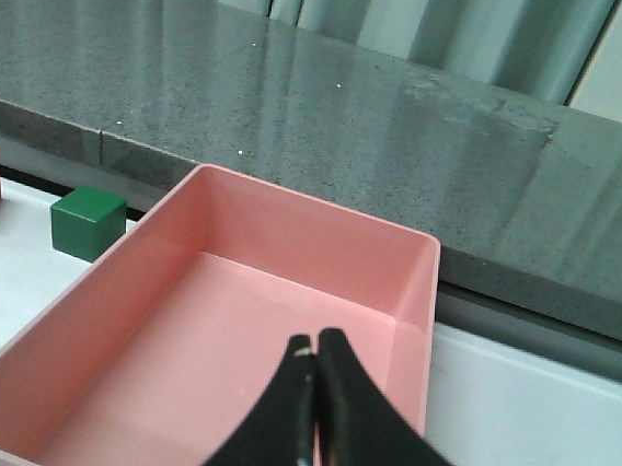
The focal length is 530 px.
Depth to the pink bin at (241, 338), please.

The depth of the pink bin at (241, 338) is 46.9 cm.

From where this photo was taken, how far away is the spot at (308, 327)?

The distance from the camera to the spot at (308, 327) comes out to 49.6 cm.

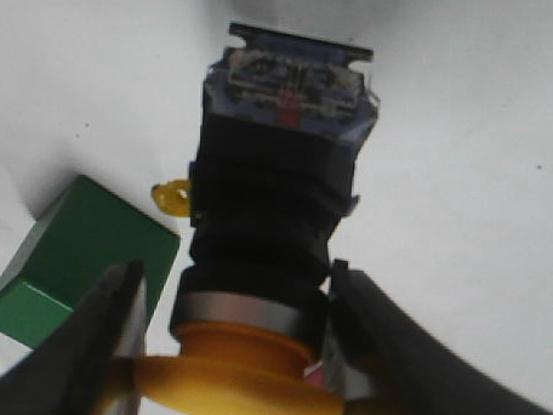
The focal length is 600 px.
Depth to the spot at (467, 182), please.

The depth of the spot at (467, 182) is 18.1 cm.

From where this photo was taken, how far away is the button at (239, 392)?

The distance from the camera to the button at (239, 392) comes out to 8.8 cm.

